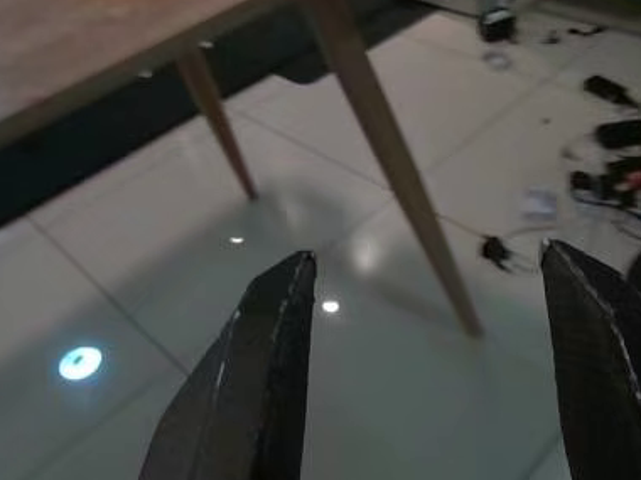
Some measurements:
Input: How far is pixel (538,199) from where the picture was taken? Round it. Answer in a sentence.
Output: The camera sees pixel (538,199) at a depth of 52 inches.
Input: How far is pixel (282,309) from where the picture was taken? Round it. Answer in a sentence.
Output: The camera sees pixel (282,309) at a depth of 4 inches.
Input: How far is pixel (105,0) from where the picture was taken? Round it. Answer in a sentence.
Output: The camera sees pixel (105,0) at a depth of 22 inches.
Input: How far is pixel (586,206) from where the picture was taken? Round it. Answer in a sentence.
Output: The camera sees pixel (586,206) at a depth of 50 inches.
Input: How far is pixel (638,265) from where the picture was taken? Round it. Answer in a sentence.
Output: The camera sees pixel (638,265) at a depth of 45 inches.
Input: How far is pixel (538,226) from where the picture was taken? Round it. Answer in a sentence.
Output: The camera sees pixel (538,226) at a depth of 50 inches.
